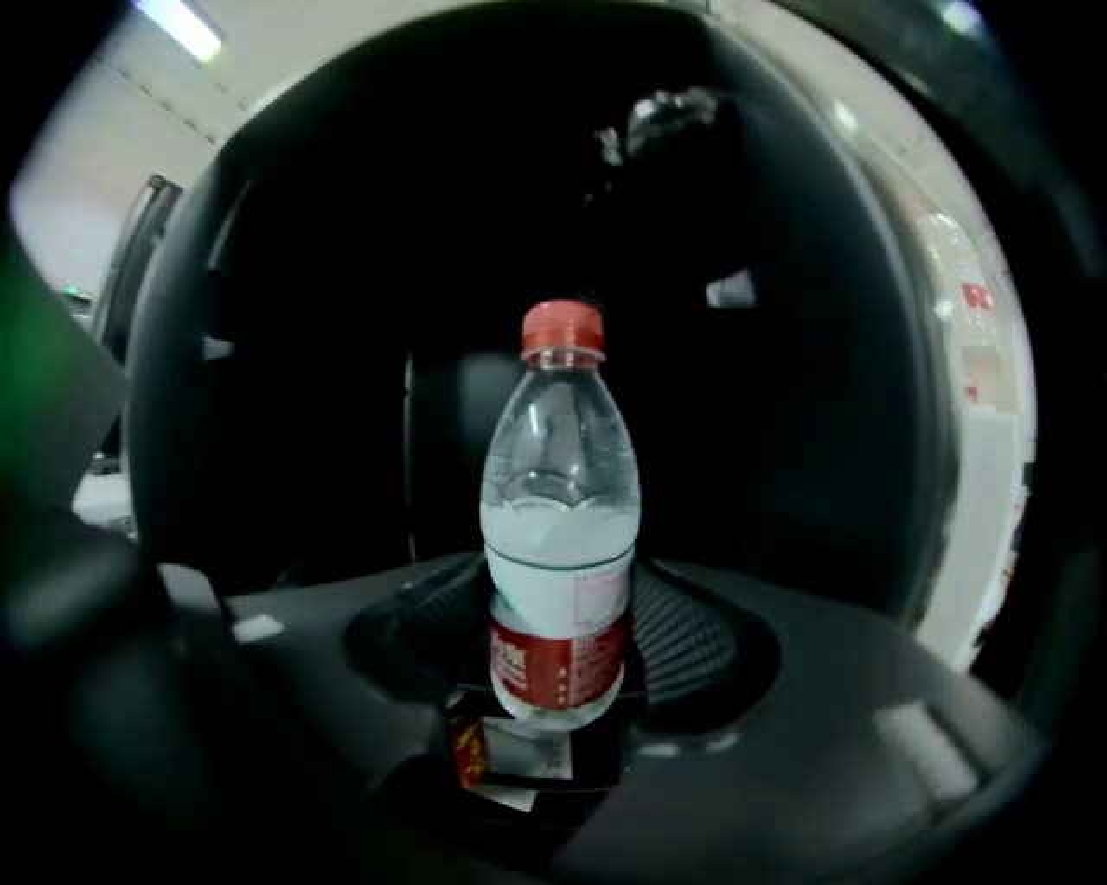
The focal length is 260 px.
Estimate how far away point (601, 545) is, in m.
0.075
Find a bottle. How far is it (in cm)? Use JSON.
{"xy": [559, 490], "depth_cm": 7.6}
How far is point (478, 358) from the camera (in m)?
0.342
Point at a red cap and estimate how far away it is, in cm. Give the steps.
Pixel: (550, 324)
Endpoints: (523, 328), (601, 324)
Apparent size = sqrt((601 - 523)^2 + (328 - 324)^2) = 78 px
Real size ≈ 2.9 cm
Depth = focal length * real size / apparent size = 260 * 2.9 / 78 = 9.7 cm
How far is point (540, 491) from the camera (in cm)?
7.7
